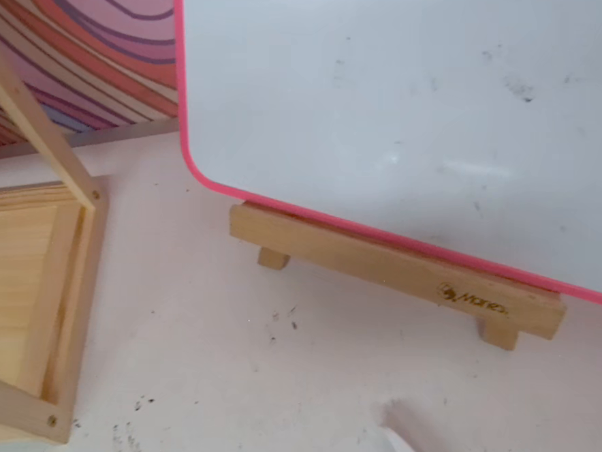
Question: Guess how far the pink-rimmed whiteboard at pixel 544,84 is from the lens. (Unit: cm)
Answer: I'd estimate 21.6 centimeters.

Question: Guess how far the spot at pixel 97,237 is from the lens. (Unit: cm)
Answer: I'd estimate 35.2 centimeters.

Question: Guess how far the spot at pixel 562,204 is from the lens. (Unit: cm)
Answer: I'd estimate 23.2 centimeters.

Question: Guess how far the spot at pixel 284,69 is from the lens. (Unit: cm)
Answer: I'd estimate 26.0 centimeters.

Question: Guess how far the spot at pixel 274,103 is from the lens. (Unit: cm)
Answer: I'd estimate 26.9 centimeters.

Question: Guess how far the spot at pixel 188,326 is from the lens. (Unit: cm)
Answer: I'd estimate 31.6 centimeters.

